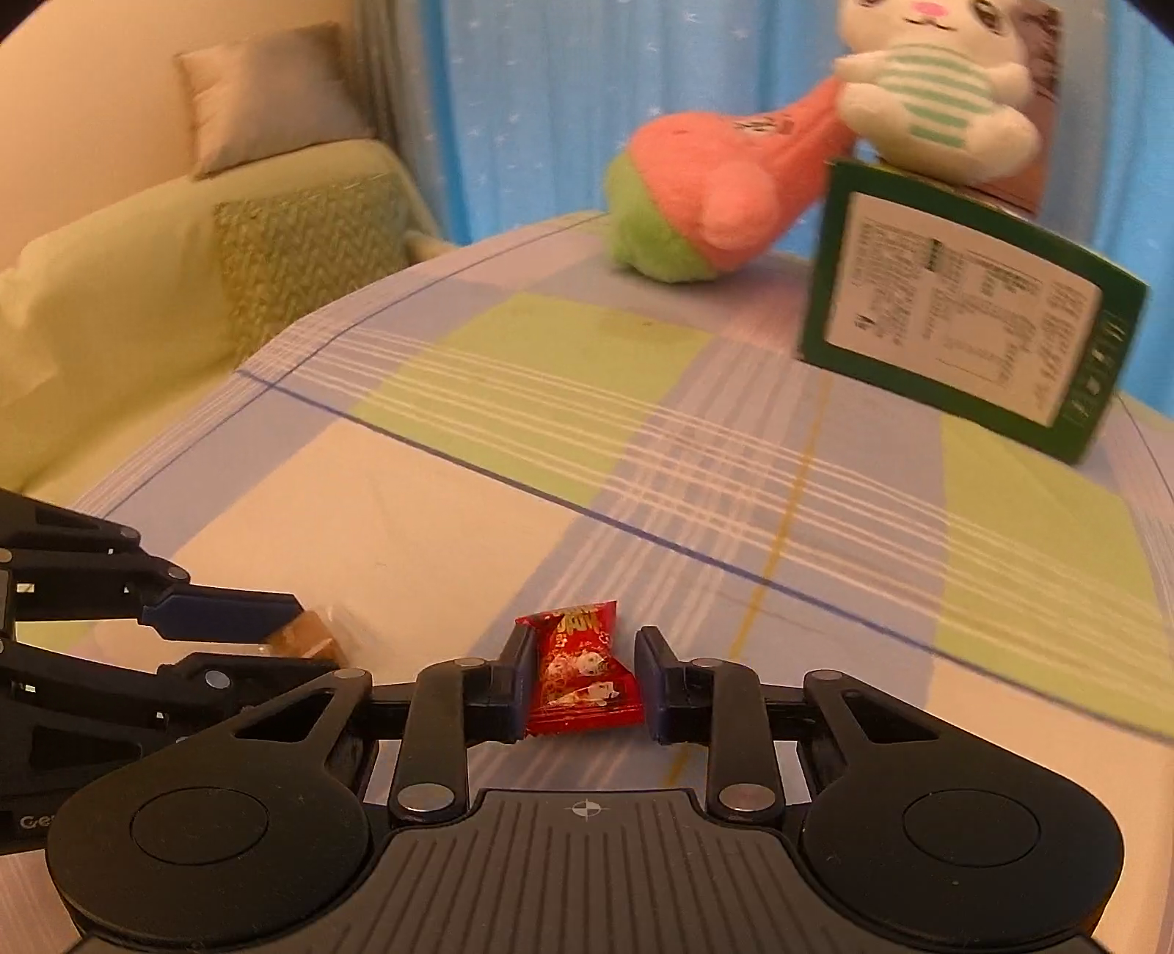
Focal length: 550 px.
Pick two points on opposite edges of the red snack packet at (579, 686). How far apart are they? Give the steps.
Physical size: about 3.3 cm
Edges: (568, 607), (586, 730)
Apparent size = sqrt((586 - 568)^2 + (730 - 607)^2) = 124 px
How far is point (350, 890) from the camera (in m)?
0.04
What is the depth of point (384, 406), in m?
0.27
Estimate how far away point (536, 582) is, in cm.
19.0
